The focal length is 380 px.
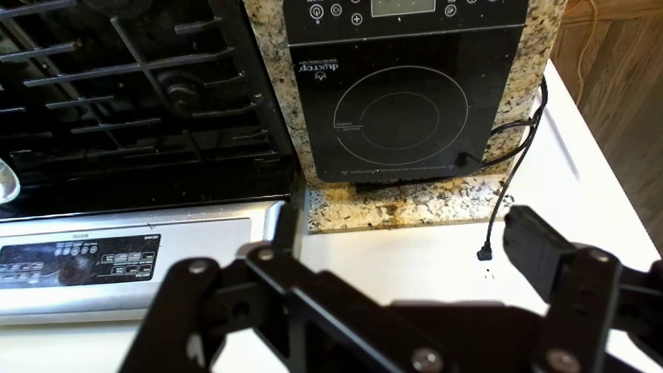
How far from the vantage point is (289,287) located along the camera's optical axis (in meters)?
0.094

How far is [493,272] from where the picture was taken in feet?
2.186

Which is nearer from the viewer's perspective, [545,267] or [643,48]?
[545,267]

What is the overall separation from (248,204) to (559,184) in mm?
587

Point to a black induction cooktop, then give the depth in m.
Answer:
(399, 114), 0.569 m

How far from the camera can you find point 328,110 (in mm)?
566

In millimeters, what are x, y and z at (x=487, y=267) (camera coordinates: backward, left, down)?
(-673, -272, 142)

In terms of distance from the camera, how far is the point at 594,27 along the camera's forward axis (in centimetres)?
147.0

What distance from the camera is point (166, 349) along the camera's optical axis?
0.258 feet

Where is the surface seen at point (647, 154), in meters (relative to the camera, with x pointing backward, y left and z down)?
(-1.813, -1.495, -0.156)

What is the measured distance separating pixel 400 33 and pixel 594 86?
1.596 meters

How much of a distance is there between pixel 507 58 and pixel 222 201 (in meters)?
0.504

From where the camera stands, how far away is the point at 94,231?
68.8cm

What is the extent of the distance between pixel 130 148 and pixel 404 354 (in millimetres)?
744

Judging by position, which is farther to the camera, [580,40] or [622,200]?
[580,40]

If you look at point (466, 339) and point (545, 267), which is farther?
point (545, 267)

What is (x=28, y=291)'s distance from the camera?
0.654 metres

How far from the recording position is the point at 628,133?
1786 millimetres
